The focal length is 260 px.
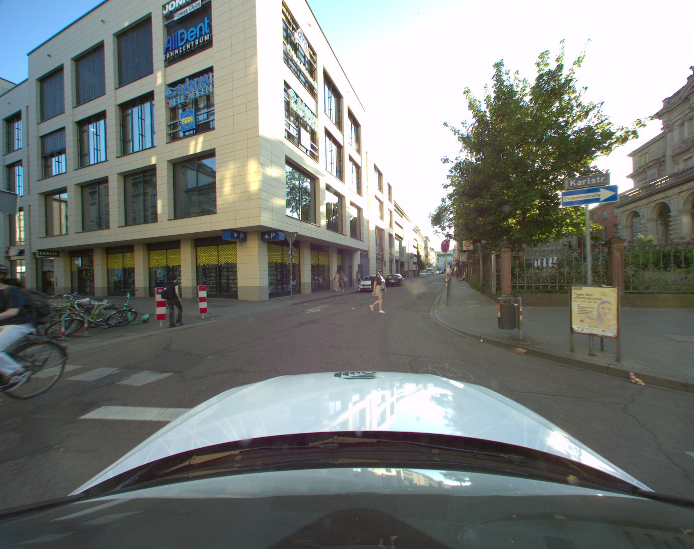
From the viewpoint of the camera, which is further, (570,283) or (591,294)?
(570,283)

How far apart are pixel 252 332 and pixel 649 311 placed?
41.5 feet

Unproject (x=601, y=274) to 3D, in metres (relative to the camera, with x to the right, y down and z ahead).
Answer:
(10.15, 0.07, 10.55)

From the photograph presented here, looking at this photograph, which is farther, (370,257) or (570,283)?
(370,257)

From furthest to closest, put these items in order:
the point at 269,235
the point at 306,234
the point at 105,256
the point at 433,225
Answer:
the point at 433,225, the point at 105,256, the point at 306,234, the point at 269,235

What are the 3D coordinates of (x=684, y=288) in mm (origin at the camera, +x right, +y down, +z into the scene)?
(11118, 501, 8670)

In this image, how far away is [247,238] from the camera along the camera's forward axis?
1441 centimetres

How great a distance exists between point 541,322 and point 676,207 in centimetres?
2644

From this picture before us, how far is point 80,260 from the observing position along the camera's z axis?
806 inches

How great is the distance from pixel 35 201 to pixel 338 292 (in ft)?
81.7

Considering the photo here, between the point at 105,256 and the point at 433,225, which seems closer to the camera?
the point at 105,256

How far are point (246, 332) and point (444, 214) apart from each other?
972 cm

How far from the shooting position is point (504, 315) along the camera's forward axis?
5956mm

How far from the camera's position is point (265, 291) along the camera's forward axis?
14685mm

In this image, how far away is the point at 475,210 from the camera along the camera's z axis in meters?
12.0

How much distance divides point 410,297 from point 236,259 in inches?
442

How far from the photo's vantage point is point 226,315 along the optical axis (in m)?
10.5

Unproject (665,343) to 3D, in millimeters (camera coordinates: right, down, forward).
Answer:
(6523, 1442, 5397)

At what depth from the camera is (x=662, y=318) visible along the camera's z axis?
24.8ft

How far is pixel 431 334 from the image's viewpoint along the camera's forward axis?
6907 mm

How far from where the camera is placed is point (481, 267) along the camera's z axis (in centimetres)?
1976

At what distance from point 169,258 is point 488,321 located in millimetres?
19081

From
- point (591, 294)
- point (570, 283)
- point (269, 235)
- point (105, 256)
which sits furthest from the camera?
point (105, 256)
